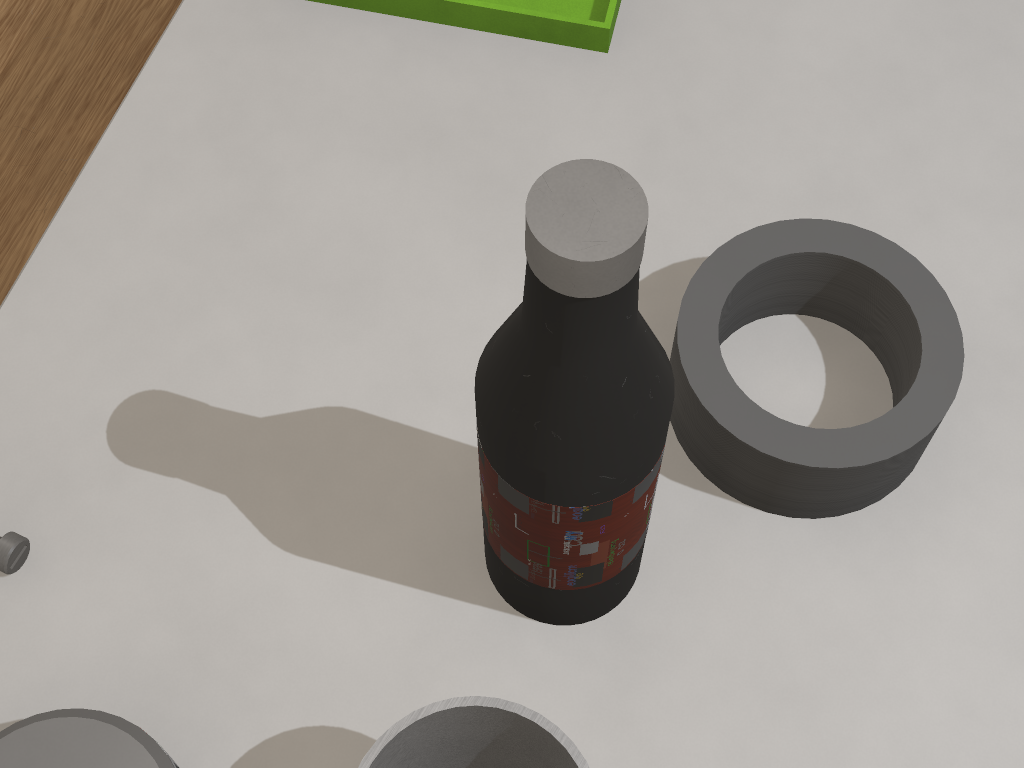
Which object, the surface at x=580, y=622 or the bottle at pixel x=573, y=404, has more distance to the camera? The surface at x=580, y=622 lies farther out.
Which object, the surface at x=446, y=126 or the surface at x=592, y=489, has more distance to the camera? The surface at x=446, y=126 lies farther out.
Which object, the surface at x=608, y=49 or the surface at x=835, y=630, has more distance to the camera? The surface at x=608, y=49 lies farther out.
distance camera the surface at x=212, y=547 Maybe 56.2 centimeters.
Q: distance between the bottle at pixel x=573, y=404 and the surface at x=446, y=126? That's roughly 28.1 centimeters.
